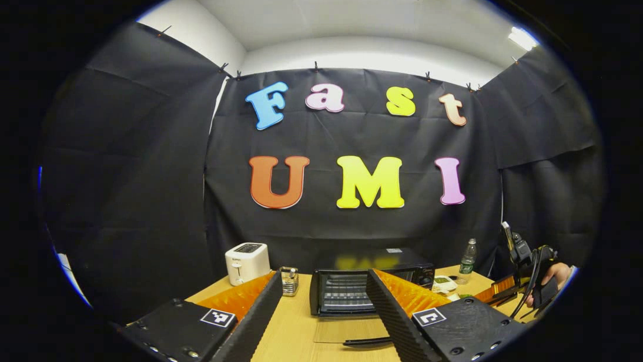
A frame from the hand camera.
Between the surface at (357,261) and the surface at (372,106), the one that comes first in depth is the surface at (357,261).
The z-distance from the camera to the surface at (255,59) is 111cm.
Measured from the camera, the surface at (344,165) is 91cm away.
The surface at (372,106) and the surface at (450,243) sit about 96cm from each other.
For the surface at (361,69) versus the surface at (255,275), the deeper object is the surface at (361,69).
